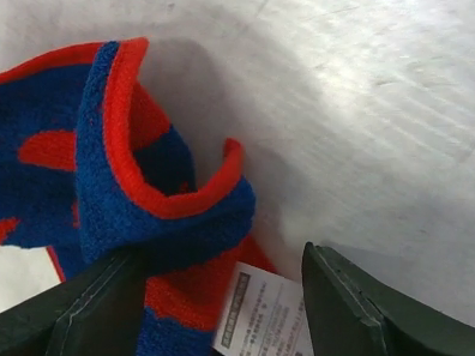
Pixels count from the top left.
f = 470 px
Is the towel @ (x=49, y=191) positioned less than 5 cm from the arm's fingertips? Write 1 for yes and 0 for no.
0
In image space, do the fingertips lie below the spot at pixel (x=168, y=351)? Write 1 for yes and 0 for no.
0
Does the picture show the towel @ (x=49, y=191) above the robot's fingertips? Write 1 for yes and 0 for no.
1
